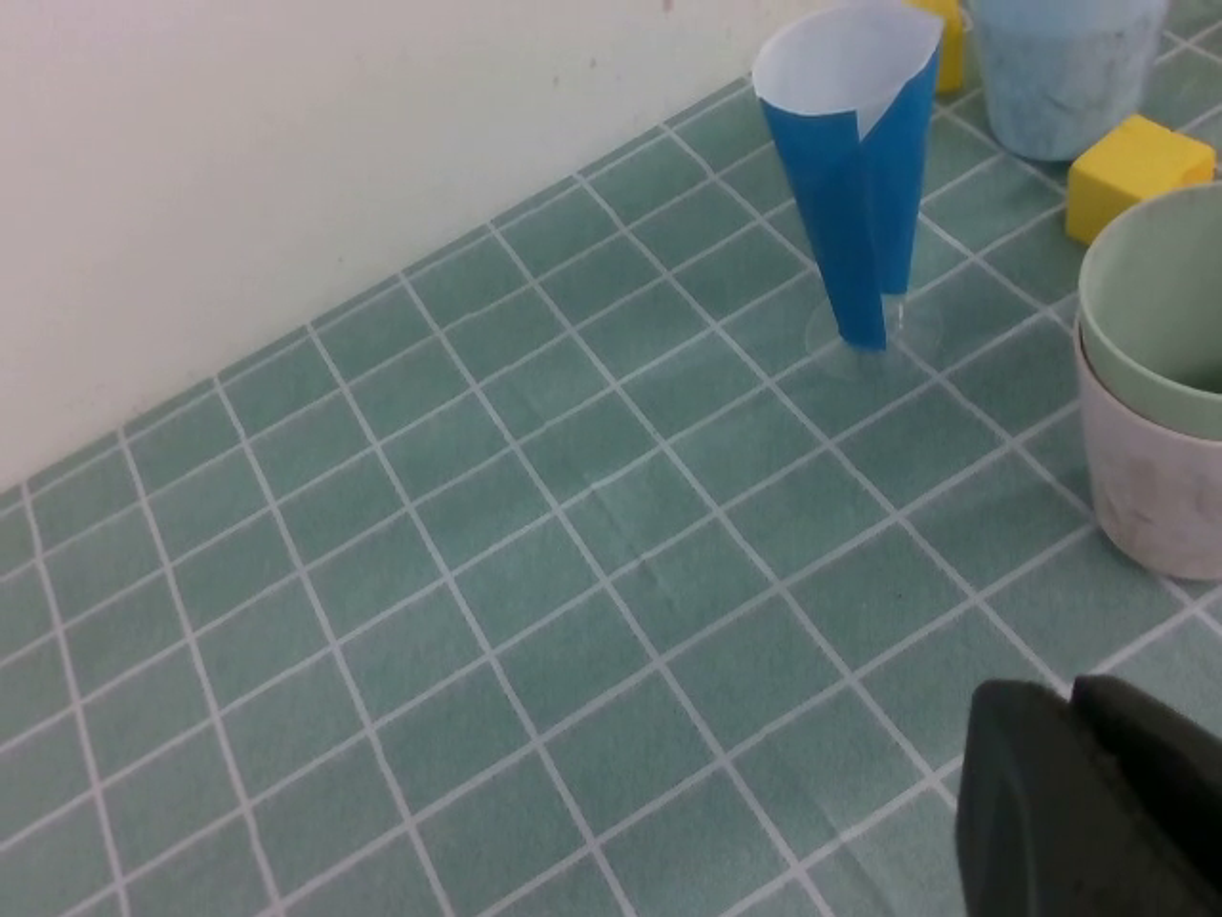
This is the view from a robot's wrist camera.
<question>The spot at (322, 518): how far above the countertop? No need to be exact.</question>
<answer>0.00 meters</answer>
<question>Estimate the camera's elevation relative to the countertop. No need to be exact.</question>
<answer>0.34 meters</answer>
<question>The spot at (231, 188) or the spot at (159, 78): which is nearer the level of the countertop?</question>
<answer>the spot at (231, 188)</answer>
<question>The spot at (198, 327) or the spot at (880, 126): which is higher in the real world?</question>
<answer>the spot at (880, 126)</answer>
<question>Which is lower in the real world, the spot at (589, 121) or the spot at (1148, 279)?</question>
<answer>the spot at (589, 121)</answer>
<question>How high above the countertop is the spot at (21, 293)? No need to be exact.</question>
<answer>0.08 meters</answer>
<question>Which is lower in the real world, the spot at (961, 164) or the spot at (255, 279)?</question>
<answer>the spot at (961, 164)</answer>
